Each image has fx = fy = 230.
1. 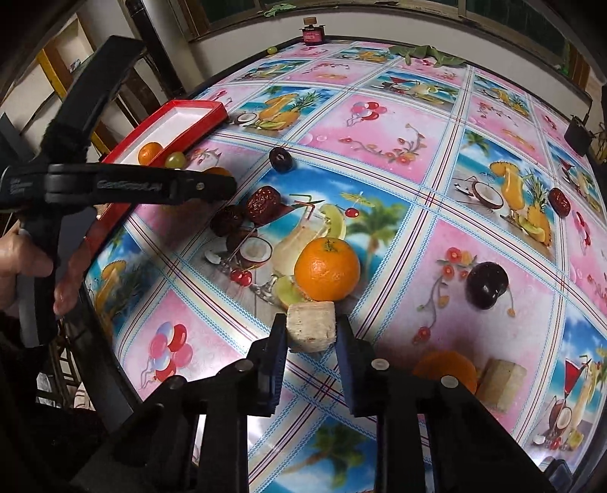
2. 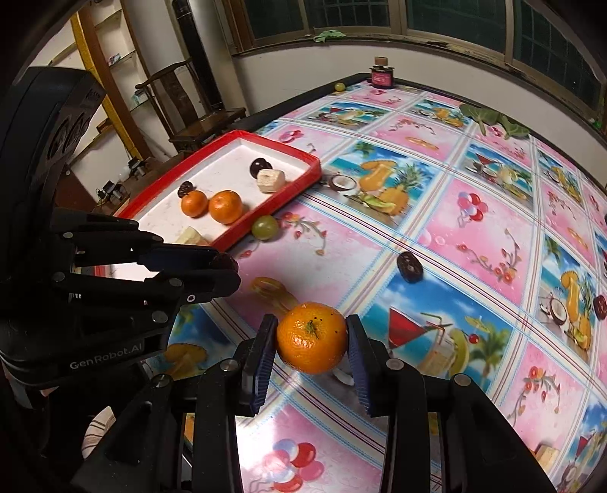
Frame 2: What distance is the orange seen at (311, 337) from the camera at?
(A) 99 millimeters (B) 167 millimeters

(A) 99 millimeters

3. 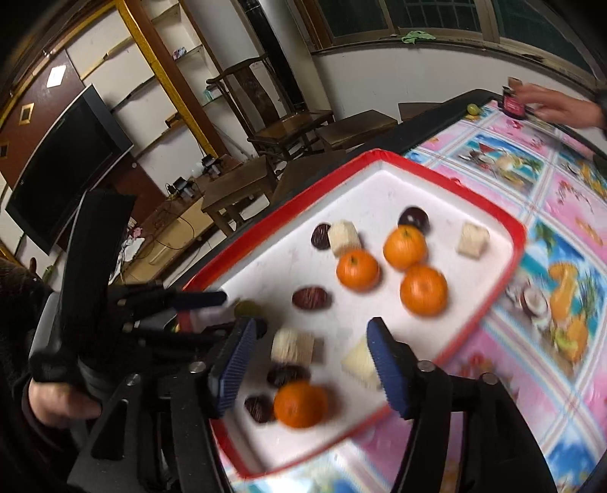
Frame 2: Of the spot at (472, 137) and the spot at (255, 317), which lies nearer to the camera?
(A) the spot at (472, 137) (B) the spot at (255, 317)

(B) the spot at (255, 317)

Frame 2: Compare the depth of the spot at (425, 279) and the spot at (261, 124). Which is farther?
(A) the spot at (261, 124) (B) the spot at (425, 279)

(A) the spot at (261, 124)

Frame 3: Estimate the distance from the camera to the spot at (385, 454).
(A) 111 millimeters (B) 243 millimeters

(A) 111 millimeters

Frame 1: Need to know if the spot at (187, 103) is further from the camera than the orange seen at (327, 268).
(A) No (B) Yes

(B) Yes

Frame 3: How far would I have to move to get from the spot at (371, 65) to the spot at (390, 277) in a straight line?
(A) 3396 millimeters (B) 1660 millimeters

(B) 1660 millimeters

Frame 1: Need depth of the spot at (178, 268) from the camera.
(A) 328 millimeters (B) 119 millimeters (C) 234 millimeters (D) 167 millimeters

(D) 167 millimeters

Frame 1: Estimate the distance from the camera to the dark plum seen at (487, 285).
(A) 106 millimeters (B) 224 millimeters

(A) 106 millimeters

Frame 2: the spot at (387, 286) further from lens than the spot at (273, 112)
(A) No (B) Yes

(A) No

